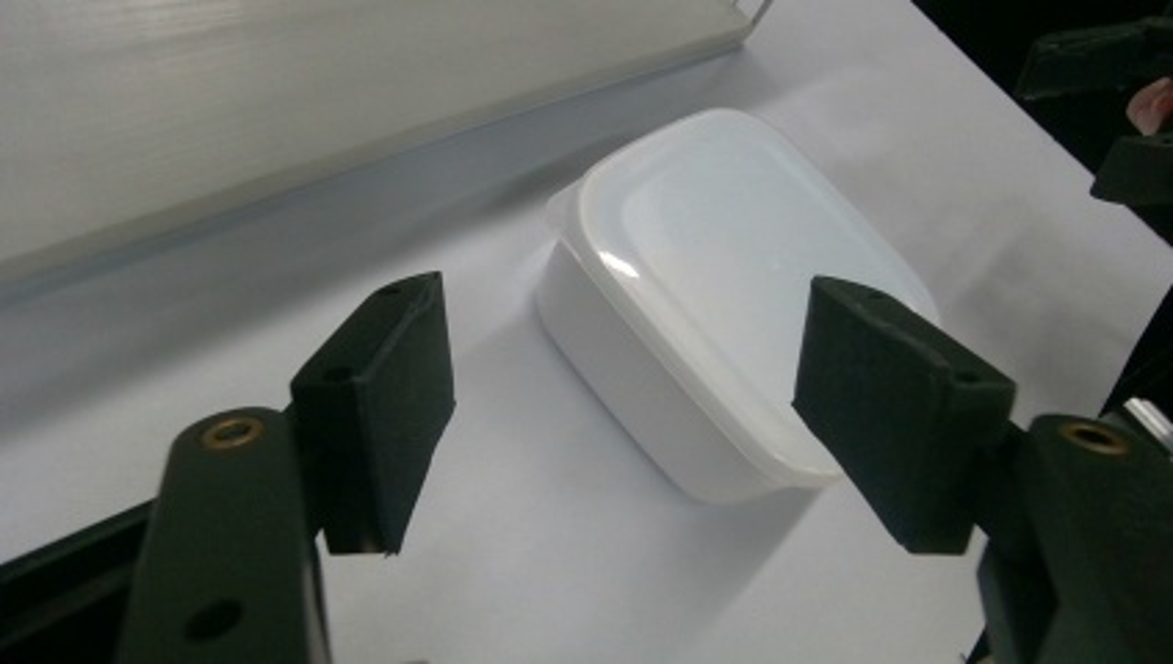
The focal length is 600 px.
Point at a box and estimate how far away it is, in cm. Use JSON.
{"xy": [734, 278], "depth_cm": 19.1}
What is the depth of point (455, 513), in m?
0.19
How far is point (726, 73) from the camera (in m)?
0.35
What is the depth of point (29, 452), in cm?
16.1
